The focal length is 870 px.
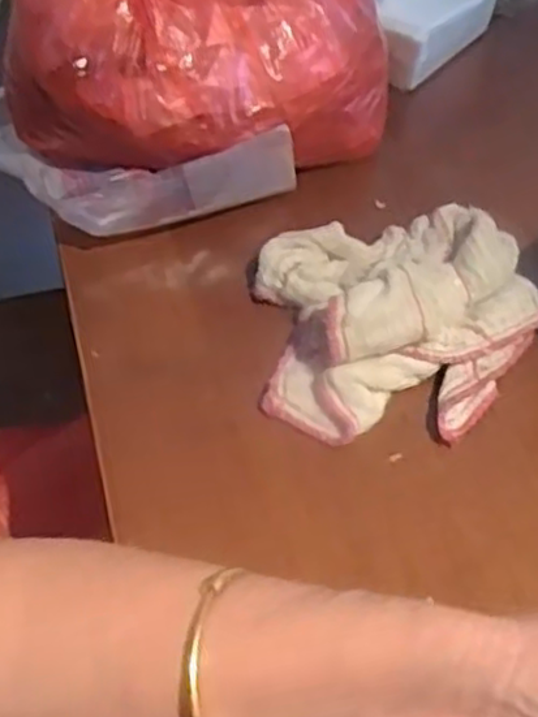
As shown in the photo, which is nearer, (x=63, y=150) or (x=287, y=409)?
(x=287, y=409)

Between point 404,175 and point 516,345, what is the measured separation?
198mm

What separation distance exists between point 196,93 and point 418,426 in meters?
0.221

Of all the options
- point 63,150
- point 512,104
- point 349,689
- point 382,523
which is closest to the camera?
point 349,689

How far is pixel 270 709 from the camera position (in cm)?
28.8

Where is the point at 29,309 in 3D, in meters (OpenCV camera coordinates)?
(-0.256, -0.055, 0.938)

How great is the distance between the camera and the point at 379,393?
44.8 centimetres

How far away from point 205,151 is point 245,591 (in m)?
0.272

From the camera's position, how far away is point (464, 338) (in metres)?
0.463

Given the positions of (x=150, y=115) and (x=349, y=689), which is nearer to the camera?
(x=349, y=689)

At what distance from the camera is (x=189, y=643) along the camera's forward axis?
12.01 inches

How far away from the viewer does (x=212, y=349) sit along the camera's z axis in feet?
1.551

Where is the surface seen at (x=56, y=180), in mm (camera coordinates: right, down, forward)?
(-132, -112, 536)

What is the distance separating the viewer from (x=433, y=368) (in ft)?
1.497

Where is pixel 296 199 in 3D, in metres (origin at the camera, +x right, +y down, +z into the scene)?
(0.018, -0.107, 0.573)

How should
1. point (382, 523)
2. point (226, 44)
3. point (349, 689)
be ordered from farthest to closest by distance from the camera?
point (226, 44) → point (382, 523) → point (349, 689)

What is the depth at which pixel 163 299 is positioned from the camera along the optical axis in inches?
20.25

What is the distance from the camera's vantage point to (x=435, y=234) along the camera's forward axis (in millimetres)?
506

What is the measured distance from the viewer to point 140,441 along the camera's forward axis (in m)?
0.436

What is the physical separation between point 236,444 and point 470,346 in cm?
13.5

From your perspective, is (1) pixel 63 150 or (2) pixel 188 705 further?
(1) pixel 63 150

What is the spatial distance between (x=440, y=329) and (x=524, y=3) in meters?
0.435

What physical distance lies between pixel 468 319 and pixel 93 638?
0.842 feet
